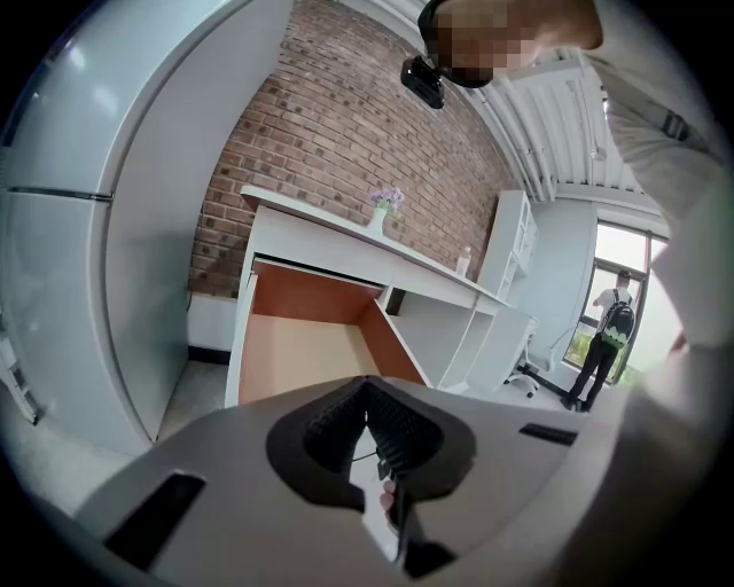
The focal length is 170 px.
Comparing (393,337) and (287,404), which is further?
(393,337)

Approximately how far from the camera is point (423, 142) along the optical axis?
90.7 cm

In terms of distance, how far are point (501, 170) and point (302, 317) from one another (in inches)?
96.34

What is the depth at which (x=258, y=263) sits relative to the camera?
0.897ft

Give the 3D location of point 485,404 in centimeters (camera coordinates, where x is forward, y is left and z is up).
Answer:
(6.1, -5.4, -5.1)

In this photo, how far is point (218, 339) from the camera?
2.198ft

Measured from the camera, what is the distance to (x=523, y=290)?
6.078 feet

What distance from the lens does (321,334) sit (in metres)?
0.384

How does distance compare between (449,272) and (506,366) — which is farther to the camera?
(506,366)

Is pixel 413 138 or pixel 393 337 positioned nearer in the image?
pixel 393 337

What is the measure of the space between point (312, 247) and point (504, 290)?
1.865 m

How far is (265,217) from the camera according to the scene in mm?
248

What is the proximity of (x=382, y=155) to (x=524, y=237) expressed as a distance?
1.672 meters

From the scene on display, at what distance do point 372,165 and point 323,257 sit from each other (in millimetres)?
806

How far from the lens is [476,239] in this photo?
146.1cm

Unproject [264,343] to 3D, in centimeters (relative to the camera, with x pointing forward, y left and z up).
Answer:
(29.7, 19.7, -9.8)

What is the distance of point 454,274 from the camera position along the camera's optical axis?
43.6 cm

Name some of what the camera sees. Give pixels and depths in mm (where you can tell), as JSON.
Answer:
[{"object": "open drawer", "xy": [293, 350], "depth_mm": 318}, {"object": "person", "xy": [606, 333]}]
